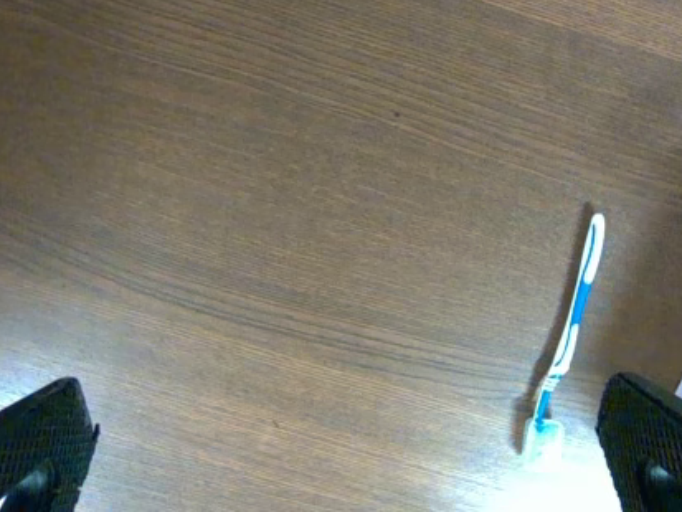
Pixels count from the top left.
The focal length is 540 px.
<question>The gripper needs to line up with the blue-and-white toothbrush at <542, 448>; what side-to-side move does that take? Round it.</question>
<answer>Lining my fingers up with the blue-and-white toothbrush at <542, 448> takes a sideways move of 0.14 m to the right.</answer>
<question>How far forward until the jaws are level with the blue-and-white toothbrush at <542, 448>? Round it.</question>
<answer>Only counting the approach direction, the blue-and-white toothbrush at <542, 448> is forward of the fingertip plane by 0.20 m.</answer>
